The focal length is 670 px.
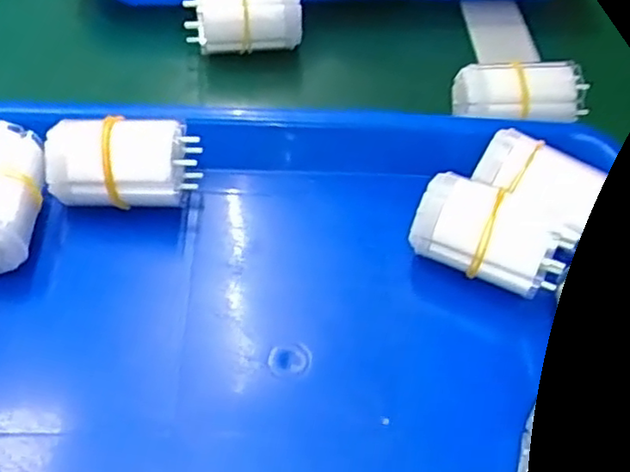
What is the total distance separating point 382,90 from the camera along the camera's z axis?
1.384ft

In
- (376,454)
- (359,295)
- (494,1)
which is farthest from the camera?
(494,1)

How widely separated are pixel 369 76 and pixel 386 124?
0.100 meters

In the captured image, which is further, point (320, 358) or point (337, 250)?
point (337, 250)

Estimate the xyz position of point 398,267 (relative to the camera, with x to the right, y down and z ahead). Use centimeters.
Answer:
(3.8, 1.4, 30.6)

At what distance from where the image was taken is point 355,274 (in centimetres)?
30.3

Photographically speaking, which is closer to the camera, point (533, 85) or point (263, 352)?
point (263, 352)

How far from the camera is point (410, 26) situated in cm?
42.5

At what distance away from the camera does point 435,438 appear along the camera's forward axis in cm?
25.7

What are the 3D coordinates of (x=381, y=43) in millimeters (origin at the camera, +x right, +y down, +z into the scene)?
(42, -122, 423)

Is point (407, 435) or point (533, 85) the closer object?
point (407, 435)

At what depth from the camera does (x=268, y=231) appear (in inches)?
12.32

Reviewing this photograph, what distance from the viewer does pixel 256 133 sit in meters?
0.328

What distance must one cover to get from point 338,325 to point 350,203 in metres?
0.071

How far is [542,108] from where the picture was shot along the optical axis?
0.340 meters

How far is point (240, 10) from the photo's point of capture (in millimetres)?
369

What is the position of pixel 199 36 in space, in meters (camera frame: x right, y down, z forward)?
(-0.067, -0.115, 0.385)

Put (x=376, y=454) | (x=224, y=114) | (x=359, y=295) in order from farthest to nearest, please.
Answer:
1. (x=224, y=114)
2. (x=359, y=295)
3. (x=376, y=454)

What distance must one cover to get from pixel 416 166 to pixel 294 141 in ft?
0.207

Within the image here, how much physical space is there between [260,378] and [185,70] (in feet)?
0.668

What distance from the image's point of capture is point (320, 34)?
41.7 cm

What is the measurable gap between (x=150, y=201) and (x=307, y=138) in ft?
0.271

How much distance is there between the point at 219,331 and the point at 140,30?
0.225 meters
